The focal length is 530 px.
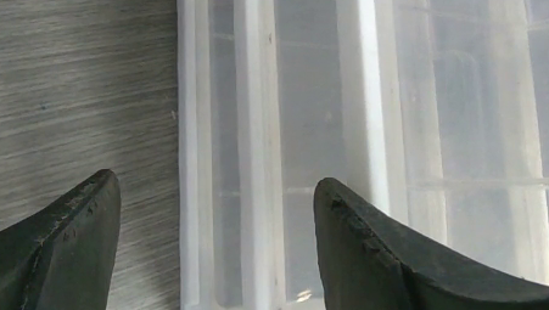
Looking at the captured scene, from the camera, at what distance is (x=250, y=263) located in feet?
0.55

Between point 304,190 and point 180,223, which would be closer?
point 304,190

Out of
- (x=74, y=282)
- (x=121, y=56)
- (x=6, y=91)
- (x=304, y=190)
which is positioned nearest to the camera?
(x=74, y=282)

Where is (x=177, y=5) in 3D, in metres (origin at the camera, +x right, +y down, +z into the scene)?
(-0.051, -0.078, 0.267)

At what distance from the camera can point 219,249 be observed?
9.04 inches

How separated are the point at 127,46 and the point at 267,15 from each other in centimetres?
10.7

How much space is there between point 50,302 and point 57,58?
174 millimetres

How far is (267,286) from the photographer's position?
0.17 metres

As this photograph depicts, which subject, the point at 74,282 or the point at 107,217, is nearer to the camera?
the point at 74,282

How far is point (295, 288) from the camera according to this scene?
17.1 centimetres

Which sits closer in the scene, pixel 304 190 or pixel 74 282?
pixel 74 282

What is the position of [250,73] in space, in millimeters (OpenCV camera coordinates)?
(-8, -26, 167)

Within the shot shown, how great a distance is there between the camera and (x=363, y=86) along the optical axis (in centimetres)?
13.8

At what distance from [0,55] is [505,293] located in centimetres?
22.3

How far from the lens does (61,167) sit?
231 mm

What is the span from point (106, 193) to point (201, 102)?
0.382 feet

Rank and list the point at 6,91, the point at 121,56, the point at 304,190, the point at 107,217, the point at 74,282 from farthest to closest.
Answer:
the point at 121,56 > the point at 6,91 > the point at 304,190 > the point at 107,217 > the point at 74,282

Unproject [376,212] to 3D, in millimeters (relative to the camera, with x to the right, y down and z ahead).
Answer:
(21, 12, 115)

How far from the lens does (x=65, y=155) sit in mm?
232

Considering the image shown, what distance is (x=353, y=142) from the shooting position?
0.461 feet

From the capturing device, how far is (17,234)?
9.4cm

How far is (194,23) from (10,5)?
0.08 m

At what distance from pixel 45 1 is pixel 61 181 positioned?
0.277 ft
